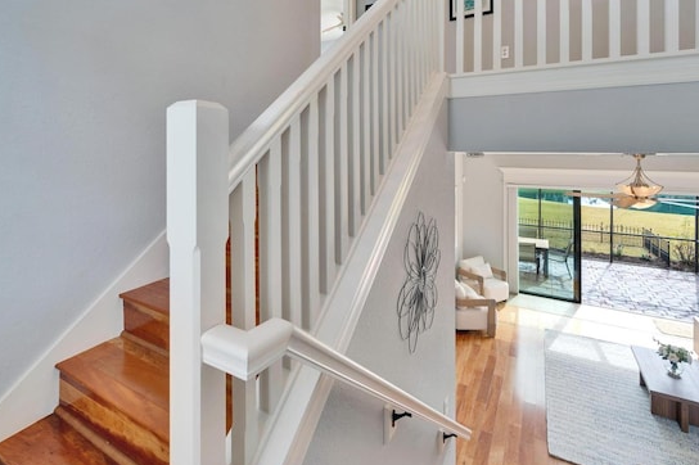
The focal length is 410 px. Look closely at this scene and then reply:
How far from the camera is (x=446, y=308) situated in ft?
7.94

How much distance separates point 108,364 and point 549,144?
2.14 metres

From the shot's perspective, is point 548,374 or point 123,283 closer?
point 123,283

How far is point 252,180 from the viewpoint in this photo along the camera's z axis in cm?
84

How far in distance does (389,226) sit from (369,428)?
684 millimetres

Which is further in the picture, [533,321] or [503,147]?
[533,321]

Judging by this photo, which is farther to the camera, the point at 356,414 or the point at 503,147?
the point at 503,147

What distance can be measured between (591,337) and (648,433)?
2.22 metres

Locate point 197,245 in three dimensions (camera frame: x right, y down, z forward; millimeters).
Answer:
(-259, 23, 694)

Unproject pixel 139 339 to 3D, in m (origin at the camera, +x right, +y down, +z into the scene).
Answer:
(-0.82, 0.42, 1.58)

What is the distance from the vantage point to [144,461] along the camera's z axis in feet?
3.67

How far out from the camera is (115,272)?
1686 millimetres

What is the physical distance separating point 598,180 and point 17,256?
703 cm

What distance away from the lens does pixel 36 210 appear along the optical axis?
1.42 metres

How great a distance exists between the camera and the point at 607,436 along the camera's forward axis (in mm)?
3945

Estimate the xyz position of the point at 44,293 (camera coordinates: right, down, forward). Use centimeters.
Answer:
(-110, 22, 145)

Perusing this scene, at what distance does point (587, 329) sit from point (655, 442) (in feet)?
8.70

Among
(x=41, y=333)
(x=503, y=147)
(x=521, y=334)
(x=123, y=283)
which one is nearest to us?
(x=41, y=333)

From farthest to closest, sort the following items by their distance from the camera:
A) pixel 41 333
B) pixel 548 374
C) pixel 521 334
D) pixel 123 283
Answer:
1. pixel 521 334
2. pixel 548 374
3. pixel 123 283
4. pixel 41 333

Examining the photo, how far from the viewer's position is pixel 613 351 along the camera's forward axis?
561cm

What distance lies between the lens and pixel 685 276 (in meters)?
6.88

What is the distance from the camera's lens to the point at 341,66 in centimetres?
121

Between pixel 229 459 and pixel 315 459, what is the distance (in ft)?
0.94
